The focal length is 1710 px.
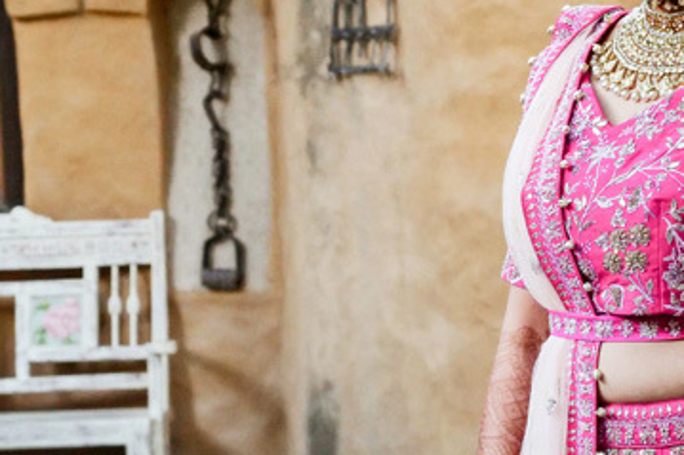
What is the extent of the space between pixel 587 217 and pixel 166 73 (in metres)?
3.80

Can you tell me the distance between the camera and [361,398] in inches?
191

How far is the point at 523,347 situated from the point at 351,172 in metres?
2.91

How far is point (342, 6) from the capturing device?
15.8 feet

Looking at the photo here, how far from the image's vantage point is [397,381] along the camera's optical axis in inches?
187

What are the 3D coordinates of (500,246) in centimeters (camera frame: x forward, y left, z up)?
(456, -42, -5)

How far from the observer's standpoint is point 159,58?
5414 mm

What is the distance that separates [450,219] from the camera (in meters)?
4.61

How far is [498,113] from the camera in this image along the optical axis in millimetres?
4574

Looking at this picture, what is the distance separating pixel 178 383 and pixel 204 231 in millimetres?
487

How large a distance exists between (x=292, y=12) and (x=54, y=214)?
1.03 metres

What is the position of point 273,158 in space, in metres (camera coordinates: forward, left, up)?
(5.40, 0.21, 0.22)

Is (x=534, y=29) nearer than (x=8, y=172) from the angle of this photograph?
Yes

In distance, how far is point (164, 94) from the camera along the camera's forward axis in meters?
5.45

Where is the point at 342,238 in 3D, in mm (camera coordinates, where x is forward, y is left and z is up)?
(4875, -1, -32)

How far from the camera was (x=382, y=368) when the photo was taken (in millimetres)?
4798

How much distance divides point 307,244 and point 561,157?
3.19 meters

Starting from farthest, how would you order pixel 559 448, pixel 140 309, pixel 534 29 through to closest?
pixel 140 309 > pixel 534 29 > pixel 559 448

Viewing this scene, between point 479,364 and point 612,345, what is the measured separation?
284 centimetres

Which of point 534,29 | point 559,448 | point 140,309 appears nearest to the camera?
point 559,448

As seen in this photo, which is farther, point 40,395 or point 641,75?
point 40,395

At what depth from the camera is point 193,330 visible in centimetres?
543
